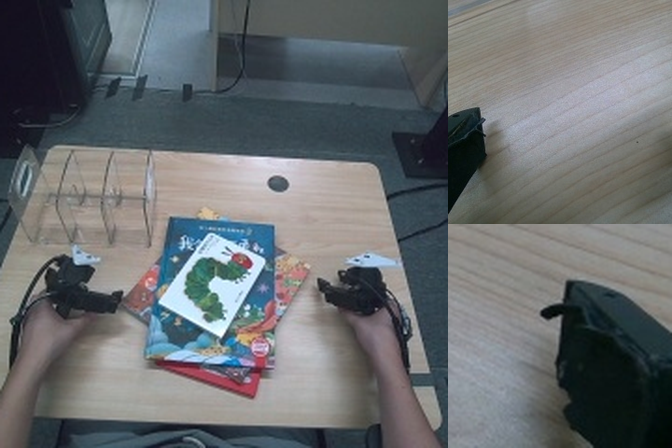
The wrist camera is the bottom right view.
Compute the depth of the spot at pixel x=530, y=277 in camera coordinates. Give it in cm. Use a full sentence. Relative to the camera, the spot at pixel x=530, y=277 sits at a depth of 12.5cm.
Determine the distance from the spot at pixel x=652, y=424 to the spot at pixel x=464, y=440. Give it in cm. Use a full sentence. From the spot at pixel x=652, y=424 to the spot at pixel x=464, y=440 it is 4.5cm.
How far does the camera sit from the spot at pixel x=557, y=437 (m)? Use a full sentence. The spot at pixel x=557, y=437 has a depth from the camera of 0.111m.
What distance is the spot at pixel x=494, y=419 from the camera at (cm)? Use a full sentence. From the viewpoint of this photo, the spot at pixel x=494, y=419 is 11.0cm away.
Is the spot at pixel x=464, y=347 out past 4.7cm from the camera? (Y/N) Y
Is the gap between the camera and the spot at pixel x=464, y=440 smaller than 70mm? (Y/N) N
